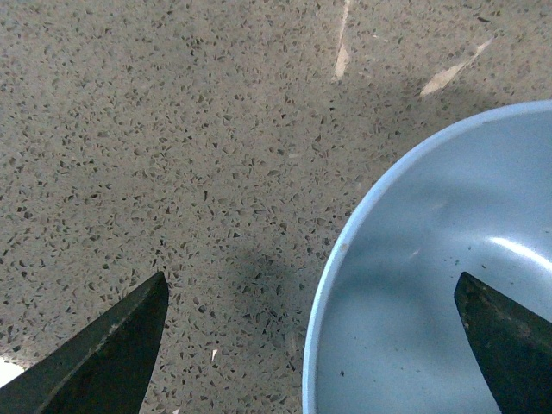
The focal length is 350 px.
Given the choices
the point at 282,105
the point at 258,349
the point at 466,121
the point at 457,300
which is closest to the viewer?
the point at 466,121

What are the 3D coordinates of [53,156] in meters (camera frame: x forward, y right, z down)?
(0.138, -0.090, -0.023)

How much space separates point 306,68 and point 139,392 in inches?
5.23

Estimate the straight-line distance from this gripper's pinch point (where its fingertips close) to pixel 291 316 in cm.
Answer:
2.9

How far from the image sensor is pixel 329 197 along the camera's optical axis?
135mm

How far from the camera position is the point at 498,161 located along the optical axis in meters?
0.100

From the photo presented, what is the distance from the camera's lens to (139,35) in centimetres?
15.2

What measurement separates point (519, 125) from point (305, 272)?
0.260 ft

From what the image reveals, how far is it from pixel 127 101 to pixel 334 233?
0.102 m

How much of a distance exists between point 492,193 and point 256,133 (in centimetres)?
8.9

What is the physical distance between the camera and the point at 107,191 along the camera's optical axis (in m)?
0.135

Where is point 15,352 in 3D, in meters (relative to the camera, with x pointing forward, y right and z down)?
(0.121, -0.093, 0.050)

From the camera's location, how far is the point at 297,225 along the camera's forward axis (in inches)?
5.21

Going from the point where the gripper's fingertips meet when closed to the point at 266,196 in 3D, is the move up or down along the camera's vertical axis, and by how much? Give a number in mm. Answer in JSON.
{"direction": "up", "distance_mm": 28}

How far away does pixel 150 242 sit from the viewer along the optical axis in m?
0.130

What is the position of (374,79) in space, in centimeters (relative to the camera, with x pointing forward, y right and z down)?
(14.7, 4.3, -5.7)

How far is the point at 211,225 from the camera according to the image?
0.433 feet

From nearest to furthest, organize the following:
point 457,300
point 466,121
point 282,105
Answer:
1. point 466,121
2. point 457,300
3. point 282,105

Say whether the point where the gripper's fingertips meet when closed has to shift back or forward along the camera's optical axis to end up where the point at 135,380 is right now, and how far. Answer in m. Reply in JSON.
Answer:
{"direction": "back", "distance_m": 0.019}

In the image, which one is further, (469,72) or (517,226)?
(469,72)

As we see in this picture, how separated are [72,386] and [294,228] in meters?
0.087

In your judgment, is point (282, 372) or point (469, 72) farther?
point (469, 72)

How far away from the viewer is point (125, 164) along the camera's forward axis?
0.451 ft

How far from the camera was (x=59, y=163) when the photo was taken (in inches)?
5.41

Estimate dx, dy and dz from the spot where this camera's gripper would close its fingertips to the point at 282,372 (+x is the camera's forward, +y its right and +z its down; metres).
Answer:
(0.019, -0.007, 0.035)

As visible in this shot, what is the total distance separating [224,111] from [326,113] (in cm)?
4.2

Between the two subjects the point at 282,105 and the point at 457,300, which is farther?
the point at 282,105
